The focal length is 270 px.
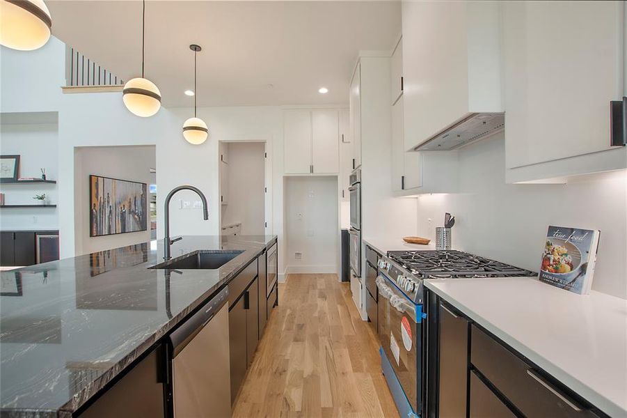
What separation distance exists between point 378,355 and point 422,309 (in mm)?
1169

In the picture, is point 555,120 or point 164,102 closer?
point 555,120

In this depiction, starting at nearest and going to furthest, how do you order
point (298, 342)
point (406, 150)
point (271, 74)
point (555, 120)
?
point (555, 120), point (406, 150), point (298, 342), point (271, 74)

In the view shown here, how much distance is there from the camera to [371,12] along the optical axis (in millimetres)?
2375

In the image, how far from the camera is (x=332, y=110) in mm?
4527

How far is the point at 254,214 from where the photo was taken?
5527 mm

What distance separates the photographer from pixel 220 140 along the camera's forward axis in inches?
179

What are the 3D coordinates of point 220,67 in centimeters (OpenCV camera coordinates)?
(-112, -170, 329)

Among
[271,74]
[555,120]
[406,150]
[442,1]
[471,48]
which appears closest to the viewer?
[555,120]

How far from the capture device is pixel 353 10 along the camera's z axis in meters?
2.36

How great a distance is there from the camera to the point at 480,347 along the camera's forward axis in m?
0.90

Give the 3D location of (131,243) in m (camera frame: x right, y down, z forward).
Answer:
(-3.95, 0.75, 5.93)

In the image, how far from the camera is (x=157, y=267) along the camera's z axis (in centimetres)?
149

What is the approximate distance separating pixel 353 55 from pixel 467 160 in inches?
72.4

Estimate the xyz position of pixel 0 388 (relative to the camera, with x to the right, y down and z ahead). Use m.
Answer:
(-0.54, 0.31, 0.47)

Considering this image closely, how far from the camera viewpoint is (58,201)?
4.79 metres

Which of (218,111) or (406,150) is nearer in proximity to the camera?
(406,150)

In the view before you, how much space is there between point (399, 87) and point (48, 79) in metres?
5.56

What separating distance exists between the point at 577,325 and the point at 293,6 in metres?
2.72

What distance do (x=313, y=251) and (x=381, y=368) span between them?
126 inches

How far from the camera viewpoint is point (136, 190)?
5.99 m

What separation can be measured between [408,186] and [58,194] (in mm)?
5844

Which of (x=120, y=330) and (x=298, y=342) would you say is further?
(x=298, y=342)
